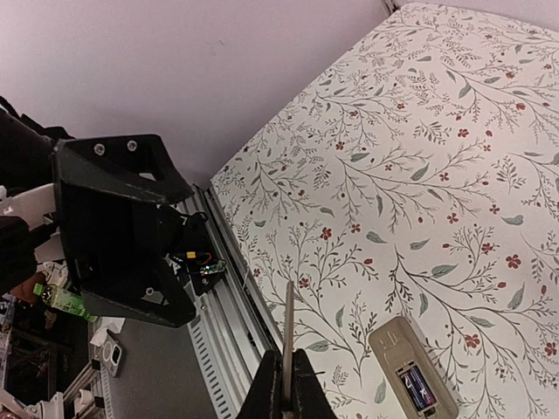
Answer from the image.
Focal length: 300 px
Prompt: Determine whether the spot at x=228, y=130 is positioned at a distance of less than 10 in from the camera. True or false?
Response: False

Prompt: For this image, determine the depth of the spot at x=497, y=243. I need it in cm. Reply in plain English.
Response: The spot at x=497, y=243 has a depth from the camera of 27.1 cm.

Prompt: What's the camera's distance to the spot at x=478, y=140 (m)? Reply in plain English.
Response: Measured from the camera, the spot at x=478, y=140 is 0.341 m away.

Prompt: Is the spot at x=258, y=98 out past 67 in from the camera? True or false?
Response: False

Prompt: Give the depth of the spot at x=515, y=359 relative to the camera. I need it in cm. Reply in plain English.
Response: From the viewpoint of this photo, the spot at x=515, y=359 is 20.2 cm away.

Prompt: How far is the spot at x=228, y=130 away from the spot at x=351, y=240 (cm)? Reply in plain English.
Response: The real-world distance between the spot at x=228, y=130 and the spot at x=351, y=240 is approximately 44.1 cm.

